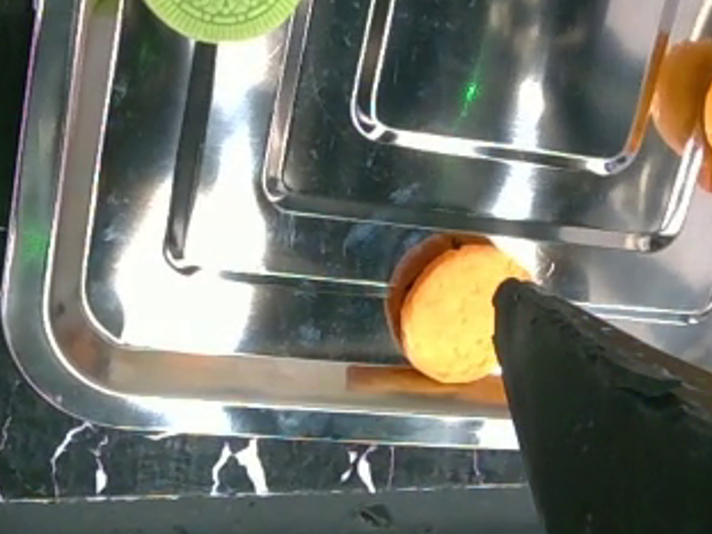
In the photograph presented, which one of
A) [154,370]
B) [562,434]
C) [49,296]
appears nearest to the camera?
[562,434]

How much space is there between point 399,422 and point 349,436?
1.6 centimetres

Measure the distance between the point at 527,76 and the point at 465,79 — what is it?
19mm

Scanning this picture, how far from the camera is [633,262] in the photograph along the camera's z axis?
0.28 metres

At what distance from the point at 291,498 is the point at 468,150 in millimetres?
127

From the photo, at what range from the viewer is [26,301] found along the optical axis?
8.61 inches

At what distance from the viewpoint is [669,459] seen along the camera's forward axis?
0.320ft

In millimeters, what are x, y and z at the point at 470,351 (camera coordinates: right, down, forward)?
(32, 24, 267)

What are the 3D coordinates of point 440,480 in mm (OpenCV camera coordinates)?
(25, 65, 289)

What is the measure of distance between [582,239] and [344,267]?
7.4 centimetres

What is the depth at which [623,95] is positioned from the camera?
10.32 inches

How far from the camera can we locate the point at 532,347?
139 millimetres

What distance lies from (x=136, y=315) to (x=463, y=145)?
4.00 inches

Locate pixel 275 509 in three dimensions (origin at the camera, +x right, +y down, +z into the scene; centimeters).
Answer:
(-2.7, 7.8, 29.5)

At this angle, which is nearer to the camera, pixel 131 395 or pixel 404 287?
pixel 131 395

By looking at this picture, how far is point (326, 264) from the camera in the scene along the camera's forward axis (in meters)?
0.25

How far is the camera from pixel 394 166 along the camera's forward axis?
247mm

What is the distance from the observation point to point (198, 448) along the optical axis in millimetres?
258

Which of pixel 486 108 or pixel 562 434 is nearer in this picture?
pixel 562 434

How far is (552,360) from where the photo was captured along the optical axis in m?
0.13

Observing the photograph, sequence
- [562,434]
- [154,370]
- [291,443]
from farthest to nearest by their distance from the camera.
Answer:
[291,443], [154,370], [562,434]

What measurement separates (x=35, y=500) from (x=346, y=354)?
0.10m

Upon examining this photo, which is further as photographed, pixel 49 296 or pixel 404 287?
pixel 404 287
